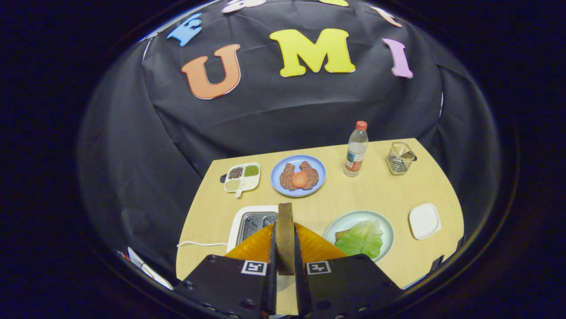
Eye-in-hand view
Along the viewing direction, how far away is the plate located at (295, 160)? Say it as you would aloud.
=> twenty-three inches
Is the plate located at (295, 160) small enough across to fit a 4 inches opening?
=> no
